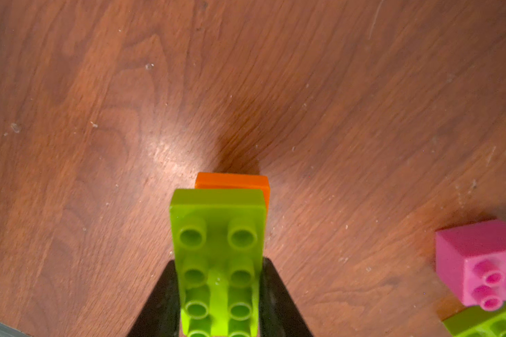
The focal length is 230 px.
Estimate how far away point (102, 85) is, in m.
0.115
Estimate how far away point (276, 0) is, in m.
0.099
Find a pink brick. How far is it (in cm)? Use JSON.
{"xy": [487, 262], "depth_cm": 11.1}
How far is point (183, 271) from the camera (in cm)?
7.9
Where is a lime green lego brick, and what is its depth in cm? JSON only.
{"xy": [217, 262], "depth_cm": 8.0}
